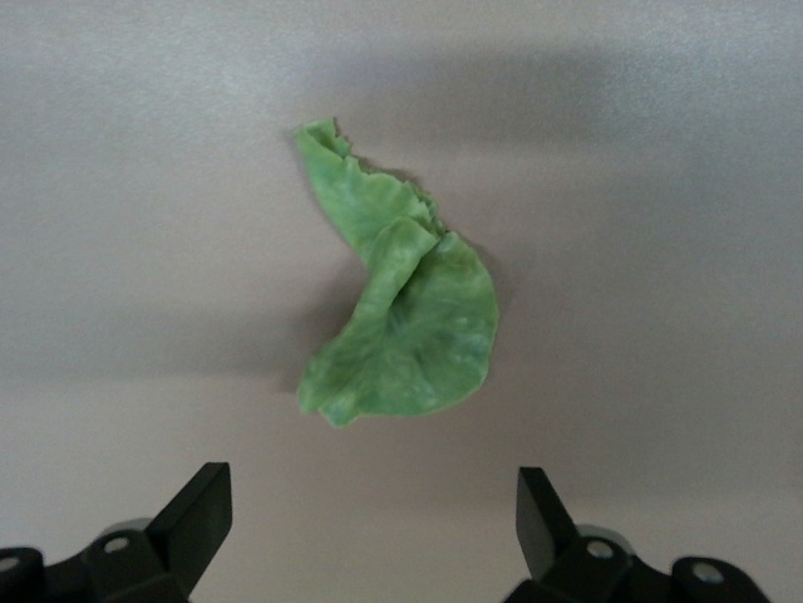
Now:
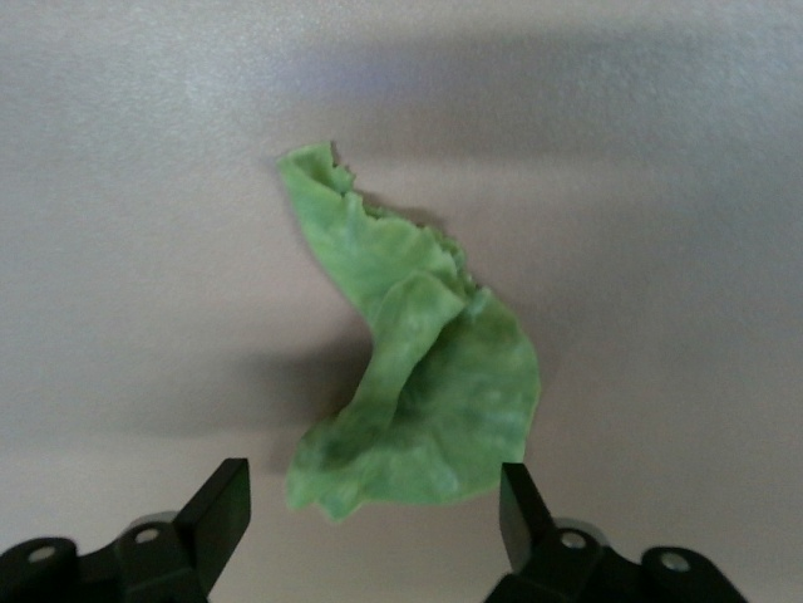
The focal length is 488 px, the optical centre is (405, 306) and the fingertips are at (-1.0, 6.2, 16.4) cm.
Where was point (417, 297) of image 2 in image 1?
[400, 234]
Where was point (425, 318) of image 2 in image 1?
[407, 251]
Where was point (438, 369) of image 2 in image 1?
[417, 296]
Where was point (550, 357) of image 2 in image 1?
[506, 289]
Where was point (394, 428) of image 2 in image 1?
[383, 346]
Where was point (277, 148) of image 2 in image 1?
[292, 123]
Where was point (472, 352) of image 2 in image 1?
[443, 280]
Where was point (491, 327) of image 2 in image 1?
[457, 261]
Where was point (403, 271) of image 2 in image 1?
[389, 218]
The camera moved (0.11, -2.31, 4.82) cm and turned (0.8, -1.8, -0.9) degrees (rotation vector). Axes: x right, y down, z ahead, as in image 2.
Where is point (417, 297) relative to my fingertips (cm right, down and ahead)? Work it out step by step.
Match in image 1: (400, 234)
Lens distortion: small
Corrected for the turn = (400, 234) rotated by (-0.8, 1.8, 0.9) degrees = (416, 241)
Shift in y = 241 - 297 = -56 px
Pixels from centre = 241 - 306 = -65 px
Depth = (focal length * move down - pixels from centre * move ahead) / shift = (488 * (-2.31) - (-65) * 4.82) / (-56) = (-1127.28 - (-313.3)) / (-56) = -813.98 / (-56) = 14.5 cm
Right of the camera = (x - centre x) * depth / focal length = (417 - 405) * 14.5 / 488 = 0.4 cm
Down from the camera = (y - centre y) * depth / focal length = (297 - 306) * 14.5 / 488 = -0.3 cm
Offset = (right, down, depth) - fingertips = (0.4, -0.3, 14.5) - (-1.0, 6.2, 16.4) = (1.4, -6.5, -1.9) cm
Between the fingers? no
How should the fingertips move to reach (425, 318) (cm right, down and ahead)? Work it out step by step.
Match in image 1: (407, 251)
Lens distortion: small
Corrected for the turn = (407, 251) rotated by (-0.8, 1.8, 0.9) degrees = (423, 258)
Shift in y = 258 - 318 = -60 px
Pixels from centre = 258 - 306 = -48 px
Depth = (focal length * move down - pixels from centre * move ahead) / shift = (488 * (-2.31) - (-48) * 4.82) / (-60) = (-1127.28 - (-231.36)) / (-60) = -895.92 / (-60) = 14.9 cm
Right of the camera = (x - centre x) * depth / focal length = (425 - 405) * 14.9 / 488 = 0.6 cm
Down from the camera = (y - centre y) * depth / focal length = (318 - 306) * 14.9 / 488 = 0.4 cm
Offset = (right, down, depth) - fingertips = (0.6, 0.4, 14.9) - (-1.0, 6.2, 16.4) = (1.6, -5.8, -1.5) cm
Between the fingers? no
